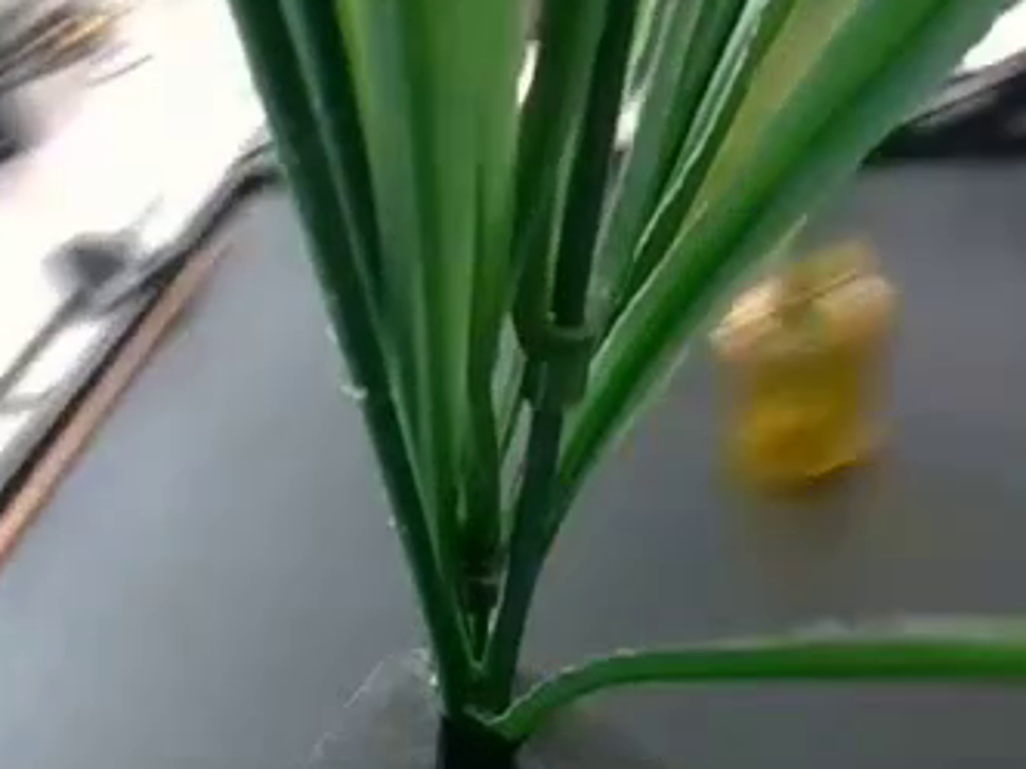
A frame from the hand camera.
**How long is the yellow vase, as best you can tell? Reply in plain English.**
I'd say 9.7 centimetres.

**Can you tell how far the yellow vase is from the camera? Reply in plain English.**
It's roughly 40.8 centimetres from the lens.

